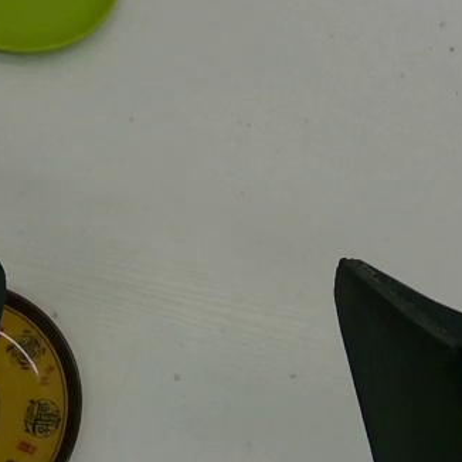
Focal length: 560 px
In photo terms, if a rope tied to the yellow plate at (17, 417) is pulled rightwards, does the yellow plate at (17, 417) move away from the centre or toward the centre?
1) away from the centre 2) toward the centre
2

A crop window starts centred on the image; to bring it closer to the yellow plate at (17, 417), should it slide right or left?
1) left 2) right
1

